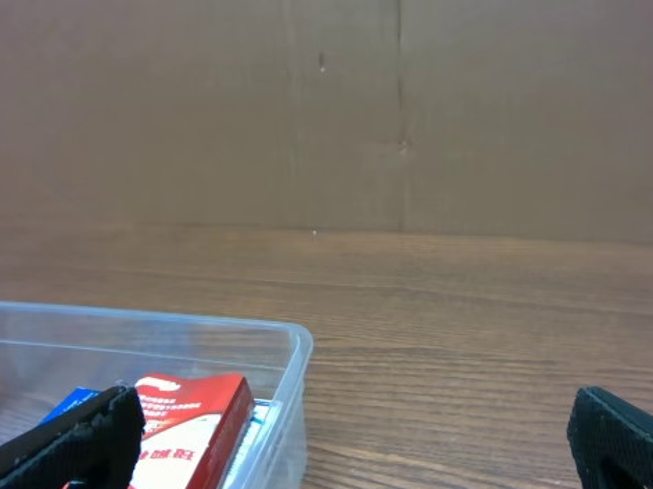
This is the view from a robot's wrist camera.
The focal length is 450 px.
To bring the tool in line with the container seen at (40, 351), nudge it left.
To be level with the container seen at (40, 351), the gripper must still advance 8.1 in.
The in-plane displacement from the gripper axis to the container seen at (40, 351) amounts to 9.4 in to the left and 5.6 in down.
